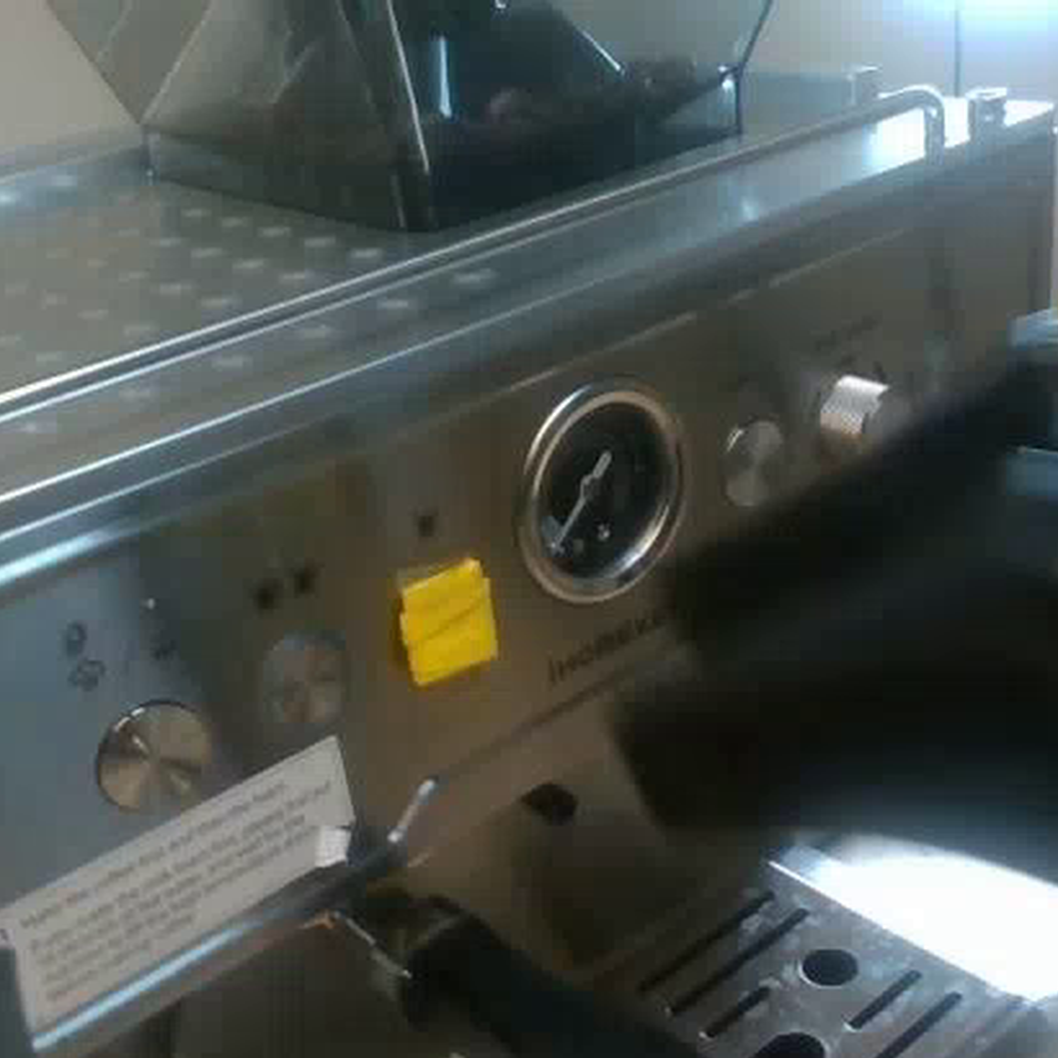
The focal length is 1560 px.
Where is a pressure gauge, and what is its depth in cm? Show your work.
Position in the image: (599, 504)
Endpoints: (601, 385), (601, 599)
Size in pixels = 599 − 385 = 214 px
Real size ≈ 4.4 cm
Depth = focal length × real size / size in pixels = 1560 × 4.4 / 214 = 32.1 cm
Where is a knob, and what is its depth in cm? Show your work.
Position in the image: (158, 749)
Endpoints: (99, 757), (210, 757)
Size in pixels = 210 − 99 = 111 px
Real size ≈ 1.9 cm
Depth = focal length × real size / size in pixels = 1560 × 1.9 / 111 = 26.7 cm
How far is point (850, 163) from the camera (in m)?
0.345
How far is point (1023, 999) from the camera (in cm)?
49.0
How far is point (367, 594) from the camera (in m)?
0.277
